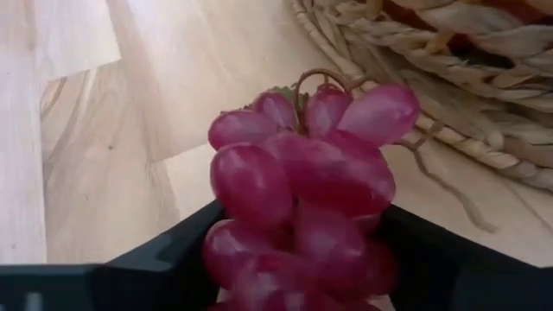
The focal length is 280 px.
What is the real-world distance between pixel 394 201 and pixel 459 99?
0.191 feet

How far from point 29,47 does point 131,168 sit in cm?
11.5

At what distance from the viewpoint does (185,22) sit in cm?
17.9

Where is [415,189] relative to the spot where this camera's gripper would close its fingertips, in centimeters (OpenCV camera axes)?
(5.0, -0.5, 1.0)

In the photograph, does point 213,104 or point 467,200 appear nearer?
point 467,200

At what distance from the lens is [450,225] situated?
0.11 metres

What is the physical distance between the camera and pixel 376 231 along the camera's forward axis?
0.308 ft

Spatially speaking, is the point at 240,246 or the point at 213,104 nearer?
the point at 240,246

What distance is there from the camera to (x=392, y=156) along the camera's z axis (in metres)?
0.13

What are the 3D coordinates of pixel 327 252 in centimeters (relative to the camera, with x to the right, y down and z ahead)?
(1.3, 2.3, 6.9)

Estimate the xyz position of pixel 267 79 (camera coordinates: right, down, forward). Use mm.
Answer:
(-4, -42, 153)

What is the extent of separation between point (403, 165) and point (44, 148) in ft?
0.54

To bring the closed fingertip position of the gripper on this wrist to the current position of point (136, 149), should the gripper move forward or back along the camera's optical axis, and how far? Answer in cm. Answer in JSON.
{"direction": "forward", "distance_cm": 2.3}

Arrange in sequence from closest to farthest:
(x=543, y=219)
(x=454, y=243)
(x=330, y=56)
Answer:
(x=454, y=243) < (x=543, y=219) < (x=330, y=56)

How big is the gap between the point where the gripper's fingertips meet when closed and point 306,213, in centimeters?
3.5

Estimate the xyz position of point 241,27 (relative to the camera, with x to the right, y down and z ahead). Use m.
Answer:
(-0.021, -0.082, 0.176)

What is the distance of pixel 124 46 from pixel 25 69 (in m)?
0.06

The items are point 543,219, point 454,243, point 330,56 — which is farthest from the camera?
point 330,56

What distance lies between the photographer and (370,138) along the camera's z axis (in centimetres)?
8.1

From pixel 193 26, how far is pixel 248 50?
4.3 cm

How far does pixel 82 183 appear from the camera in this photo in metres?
0.12

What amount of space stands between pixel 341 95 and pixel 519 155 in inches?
3.40

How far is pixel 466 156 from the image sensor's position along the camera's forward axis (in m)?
0.13

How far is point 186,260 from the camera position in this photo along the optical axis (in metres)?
0.06

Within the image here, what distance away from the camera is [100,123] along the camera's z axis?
13.9 centimetres

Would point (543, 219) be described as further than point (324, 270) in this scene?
Yes

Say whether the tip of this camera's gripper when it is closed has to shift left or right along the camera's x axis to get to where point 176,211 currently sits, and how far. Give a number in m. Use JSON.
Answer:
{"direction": "left", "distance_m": 0.051}
